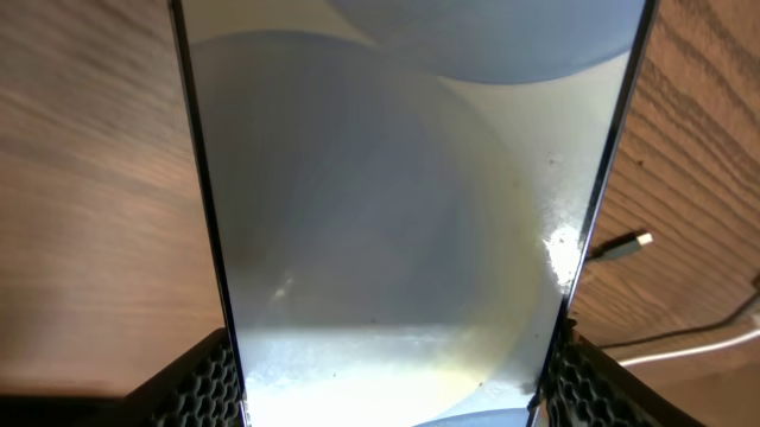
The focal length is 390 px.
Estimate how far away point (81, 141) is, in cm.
12.4
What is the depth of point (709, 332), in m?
0.460
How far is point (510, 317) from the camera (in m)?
0.080
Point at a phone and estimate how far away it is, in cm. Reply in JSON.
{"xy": [407, 122], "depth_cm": 6.4}
